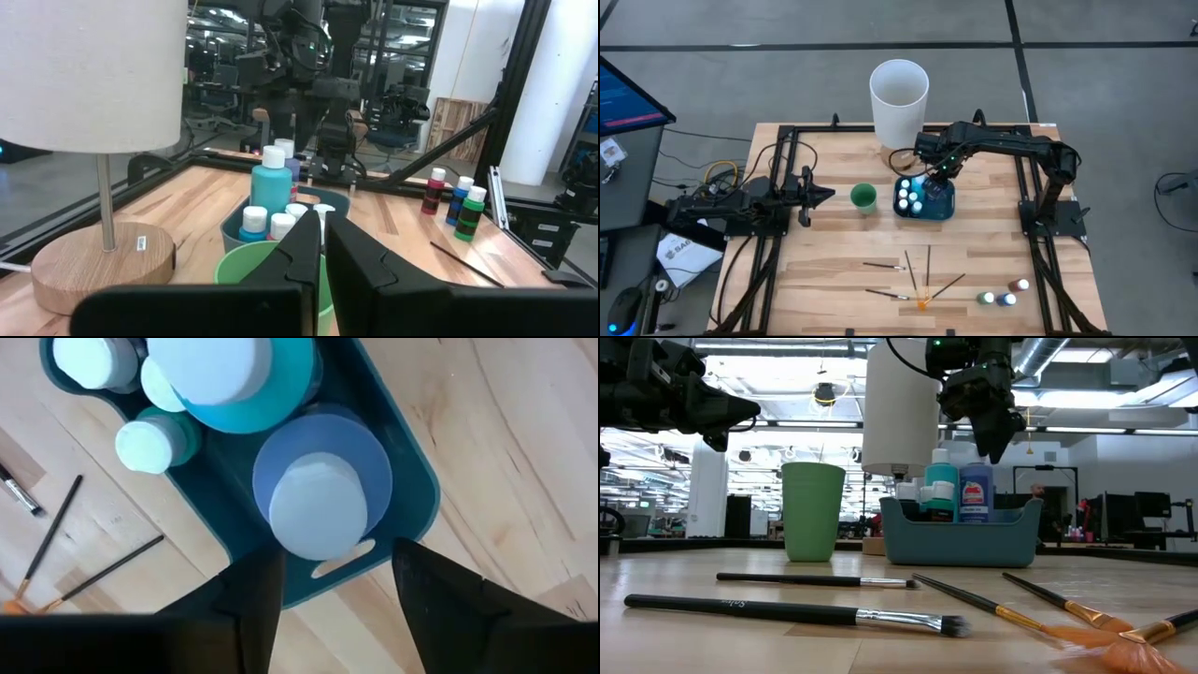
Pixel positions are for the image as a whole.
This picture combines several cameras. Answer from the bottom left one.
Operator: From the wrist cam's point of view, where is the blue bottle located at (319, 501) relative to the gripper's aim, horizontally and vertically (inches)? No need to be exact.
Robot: Left: 0 inches, then up: 1 inch
